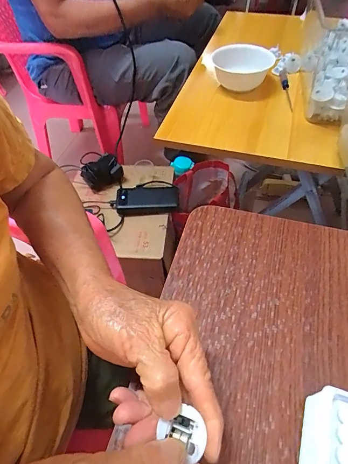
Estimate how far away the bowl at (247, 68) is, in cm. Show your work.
Edges: (211, 60), (275, 60)
Real span ≈ 12.3 cm
Span in the image = 275 − 211 = 64 px
Focal length ≈ 310 px
Distance from the camera = focal length × real span ÷ span in the image = 310 × 12.3 ÷ 64 = 59.6 cm
